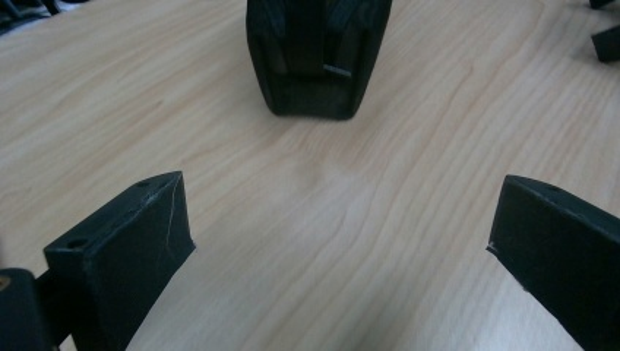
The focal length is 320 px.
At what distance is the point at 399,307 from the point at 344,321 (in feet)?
0.081

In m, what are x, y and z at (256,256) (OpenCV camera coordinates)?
(-0.026, 0.039, 0.152)

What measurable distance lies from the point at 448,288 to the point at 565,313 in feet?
0.234

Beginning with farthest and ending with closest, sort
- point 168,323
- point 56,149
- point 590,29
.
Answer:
point 590,29
point 56,149
point 168,323

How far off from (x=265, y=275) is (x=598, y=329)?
11.5 cm

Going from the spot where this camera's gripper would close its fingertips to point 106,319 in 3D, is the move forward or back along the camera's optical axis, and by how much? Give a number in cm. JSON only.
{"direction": "back", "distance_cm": 5.4}

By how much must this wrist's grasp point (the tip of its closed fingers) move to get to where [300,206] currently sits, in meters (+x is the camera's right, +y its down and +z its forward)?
(-0.015, 0.009, 0.054)

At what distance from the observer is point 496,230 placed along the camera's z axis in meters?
0.090

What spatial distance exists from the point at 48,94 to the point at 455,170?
286 mm

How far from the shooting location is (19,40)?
27.9 centimetres

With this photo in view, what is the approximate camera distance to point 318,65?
0.546 ft

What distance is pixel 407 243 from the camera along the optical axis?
0.502 feet

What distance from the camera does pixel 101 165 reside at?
0.624 feet

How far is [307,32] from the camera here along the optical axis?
0.501ft

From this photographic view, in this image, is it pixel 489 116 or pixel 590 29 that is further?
pixel 590 29

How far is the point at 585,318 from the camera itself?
0.067 metres

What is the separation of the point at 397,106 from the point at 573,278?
0.157 meters

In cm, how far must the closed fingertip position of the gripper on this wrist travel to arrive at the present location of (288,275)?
5.4

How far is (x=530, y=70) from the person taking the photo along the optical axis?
0.746ft

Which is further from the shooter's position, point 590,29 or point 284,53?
point 590,29

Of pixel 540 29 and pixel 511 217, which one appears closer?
pixel 511 217

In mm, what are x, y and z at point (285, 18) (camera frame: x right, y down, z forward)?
(-12, -75, 150)

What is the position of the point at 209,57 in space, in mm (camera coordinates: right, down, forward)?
(-80, -94, 251)

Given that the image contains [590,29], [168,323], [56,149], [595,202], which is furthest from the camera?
[590,29]

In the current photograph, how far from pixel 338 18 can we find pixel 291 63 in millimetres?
32

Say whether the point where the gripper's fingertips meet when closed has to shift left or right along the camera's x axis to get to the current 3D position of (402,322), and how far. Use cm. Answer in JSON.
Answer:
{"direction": "right", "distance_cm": 2.9}

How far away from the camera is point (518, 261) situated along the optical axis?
8.4 centimetres
